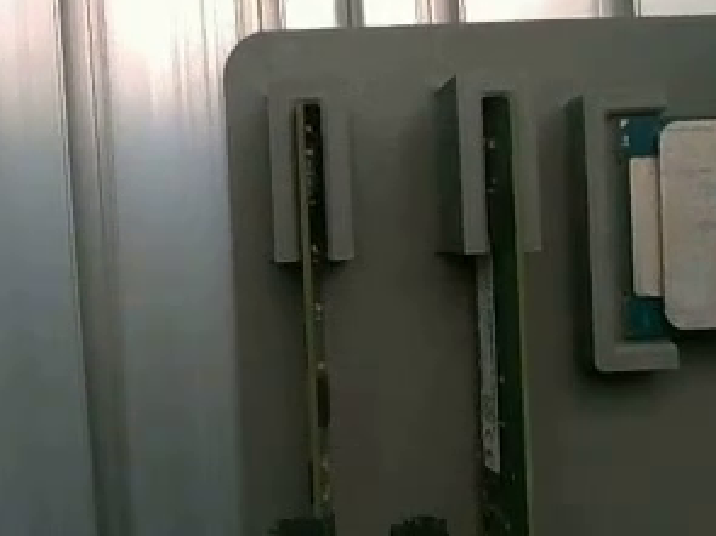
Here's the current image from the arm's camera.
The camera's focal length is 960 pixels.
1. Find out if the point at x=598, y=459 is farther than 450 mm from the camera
no
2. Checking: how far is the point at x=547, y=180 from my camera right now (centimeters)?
20.7 cm
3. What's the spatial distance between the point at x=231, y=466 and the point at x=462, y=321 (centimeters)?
5.9 cm
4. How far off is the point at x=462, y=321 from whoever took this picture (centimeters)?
20.7 cm
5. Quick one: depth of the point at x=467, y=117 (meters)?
0.184 m
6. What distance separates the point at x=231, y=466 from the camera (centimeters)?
20.9 cm
